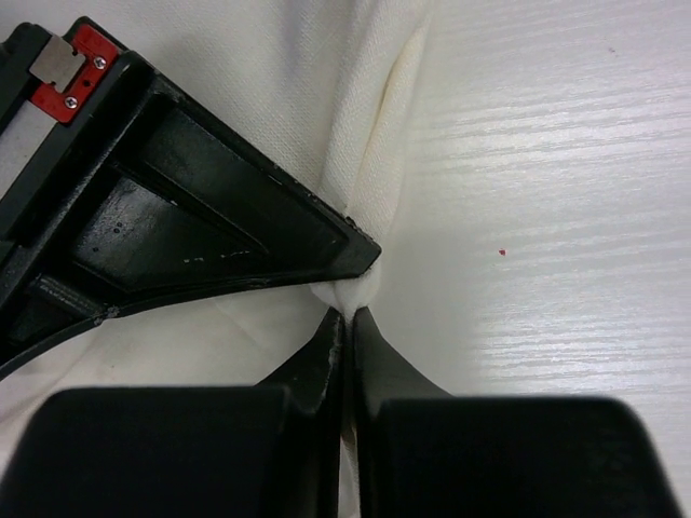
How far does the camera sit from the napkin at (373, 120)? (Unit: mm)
147 mm
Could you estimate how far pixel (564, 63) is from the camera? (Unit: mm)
135 mm
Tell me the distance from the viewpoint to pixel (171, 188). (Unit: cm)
11 cm
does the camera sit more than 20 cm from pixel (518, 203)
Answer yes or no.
No
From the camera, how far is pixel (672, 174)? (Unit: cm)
13 cm
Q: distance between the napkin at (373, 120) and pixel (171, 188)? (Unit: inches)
3 in
